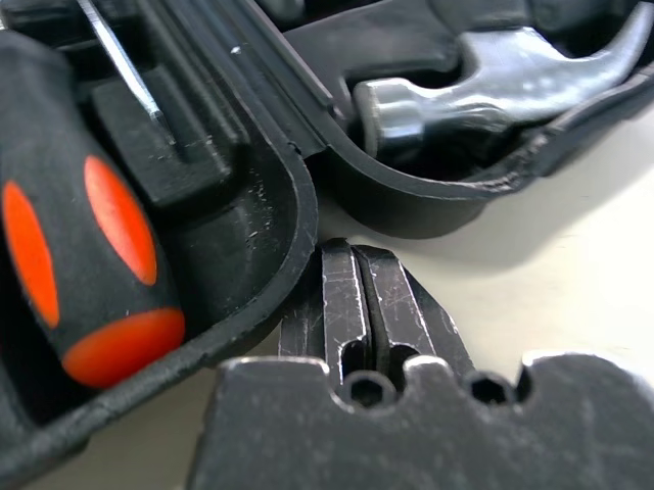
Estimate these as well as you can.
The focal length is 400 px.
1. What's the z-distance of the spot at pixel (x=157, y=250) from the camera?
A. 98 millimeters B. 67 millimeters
A
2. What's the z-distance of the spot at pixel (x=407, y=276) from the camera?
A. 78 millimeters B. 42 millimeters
A
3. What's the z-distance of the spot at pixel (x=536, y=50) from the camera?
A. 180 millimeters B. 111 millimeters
B
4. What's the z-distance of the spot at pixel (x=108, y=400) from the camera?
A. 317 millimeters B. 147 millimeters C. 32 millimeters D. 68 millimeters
D
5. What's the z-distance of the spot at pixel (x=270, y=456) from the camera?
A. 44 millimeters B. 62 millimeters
A
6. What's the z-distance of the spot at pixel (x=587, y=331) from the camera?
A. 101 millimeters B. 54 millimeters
A
